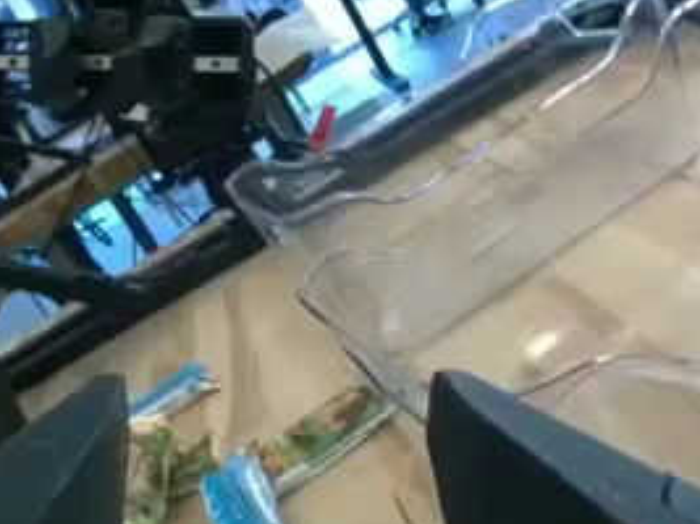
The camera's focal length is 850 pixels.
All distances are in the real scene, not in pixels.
- Distance (the spot at pixel <24, 441>, the spot at pixel <578, 237>): 46.4 cm.
- depth reading for the spot at pixel <45, 276>: 73.0 cm.
- the spot at pixel <457, 90> minus the spot at pixel <578, 237> depth: 27.8 cm.
- foreground pick, the spot at pixel <24, 441> vs the spot at pixel <405, 328>: The spot at pixel <24, 441>.
